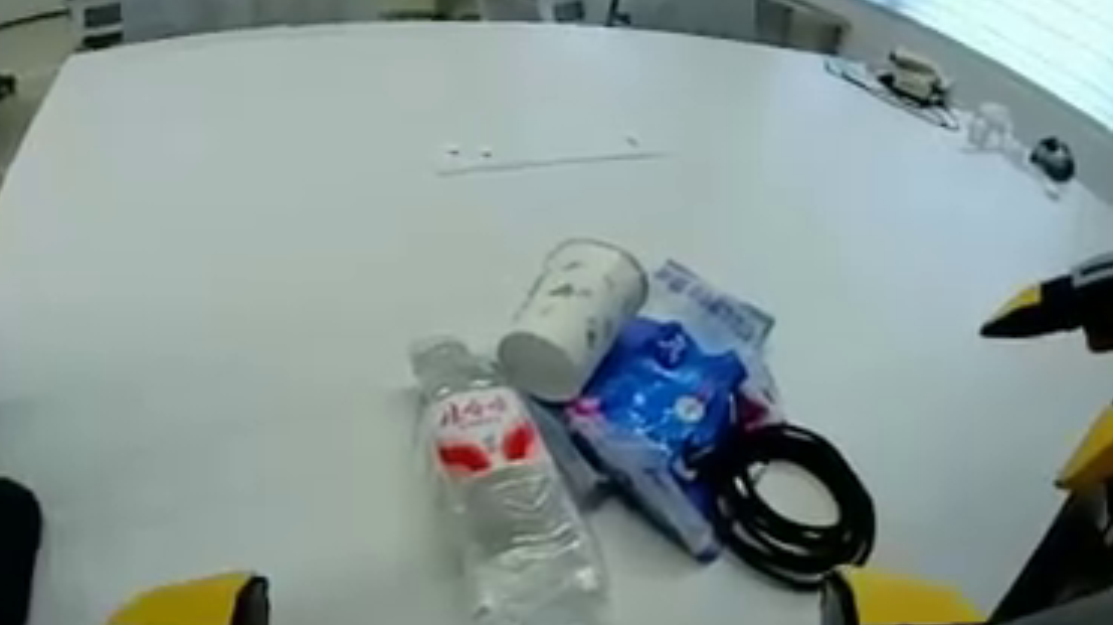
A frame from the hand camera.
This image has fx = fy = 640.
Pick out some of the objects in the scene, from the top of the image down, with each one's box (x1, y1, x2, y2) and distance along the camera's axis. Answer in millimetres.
white paper cup: [498, 239, 648, 405], 347 mm
blue plastic package: [567, 263, 775, 562], 382 mm
black coiled cable: [694, 423, 875, 589], 299 mm

